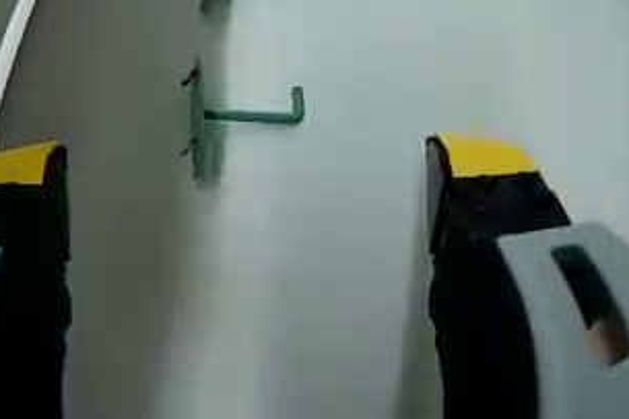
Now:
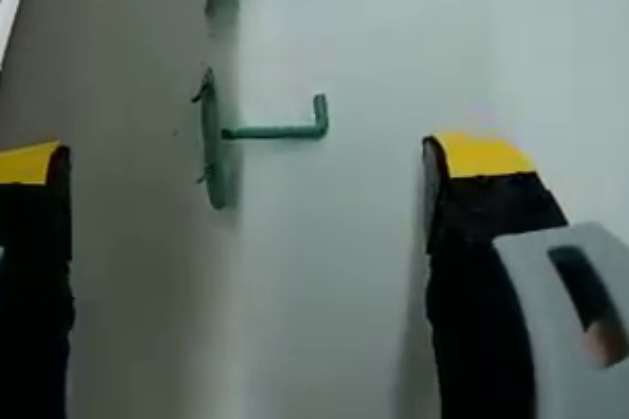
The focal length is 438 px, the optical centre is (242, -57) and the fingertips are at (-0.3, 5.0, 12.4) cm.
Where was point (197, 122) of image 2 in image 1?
[186, 104]
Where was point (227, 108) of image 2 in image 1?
[212, 93]
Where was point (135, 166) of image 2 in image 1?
[127, 141]
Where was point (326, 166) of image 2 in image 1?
[303, 150]
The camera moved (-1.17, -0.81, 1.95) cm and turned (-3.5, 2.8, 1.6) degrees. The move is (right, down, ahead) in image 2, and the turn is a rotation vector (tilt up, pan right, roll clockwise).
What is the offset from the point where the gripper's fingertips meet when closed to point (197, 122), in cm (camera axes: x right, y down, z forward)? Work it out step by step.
In image 1: (186, 104)
Lens distortion: small
With the camera's turn undone = (186, 104) rotated by (3.5, -2.8, -1.6) degrees = (170, 77)
Parallax in y = 77 − 122 = -45 px
Pixels from centre = 77 − (-57) = 134 px
Depth = (focal length × move down − pixels from centre × move ahead) / parallax = (438 × (-0.81) − 134 × 1.95) / (-45) = (-354.78 − 261.3) / (-45) = -616.08 / (-45) = 13.7 cm
Right of the camera ≈ -1.5 cm
Down from the camera ≈ 6.0 cm
From the fingertips = (right, down, depth) − fingertips = (-1.5, 6.0, 13.7) − (-0.3, 5.0, 12.4) = (-1.2, 1.0, 1.3) cm
Between the fingers? maybe
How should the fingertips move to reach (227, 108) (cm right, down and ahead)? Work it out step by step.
In image 1: (212, 93)
Lens distortion: small
With the camera's turn undone = (212, 93) rotated by (3.5, -2.8, -1.6) degrees = (195, 65)
Parallax in y = 65 − 108 = -43 px
Pixels from centre = 65 − (-57) = 122 px
Depth = (focal length × move down − pixels from centre × move ahead) / parallax = (438 × (-0.81) − 122 × 1.95) / (-43) = (-354.78 − 237.9) / (-43) = -592.68 / (-43) = 13.8 cm
Right of the camera ≈ -0.5 cm
Down from the camera ≈ 5.5 cm
From the fingertips = (right, down, depth) − fingertips = (-0.5, 5.5, 13.8) − (-0.3, 5.0, 12.4) = (-0.2, 0.5, 1.4) cm
Between the fingers? maybe
